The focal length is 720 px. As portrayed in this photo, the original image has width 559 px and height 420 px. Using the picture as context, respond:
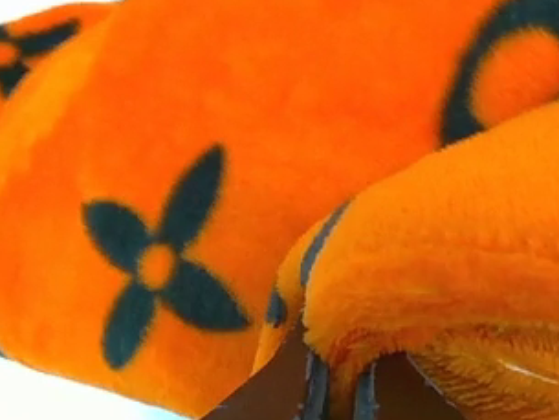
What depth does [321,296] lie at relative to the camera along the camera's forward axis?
118 millimetres

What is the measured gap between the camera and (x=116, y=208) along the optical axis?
7.25 inches

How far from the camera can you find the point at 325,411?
90mm

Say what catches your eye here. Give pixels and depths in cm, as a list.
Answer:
- pillowcase (536, 263): 11.0 cm

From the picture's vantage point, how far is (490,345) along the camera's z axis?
0.390 feet

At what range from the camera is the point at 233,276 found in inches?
6.55

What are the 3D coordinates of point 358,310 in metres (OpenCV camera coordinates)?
(0.013, 0.016, 0.115)

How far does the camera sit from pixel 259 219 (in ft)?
0.55

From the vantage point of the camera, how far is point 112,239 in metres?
0.18

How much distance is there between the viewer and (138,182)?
18.4 centimetres

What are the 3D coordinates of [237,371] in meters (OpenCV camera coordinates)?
(-0.009, 0.036, 0.163)
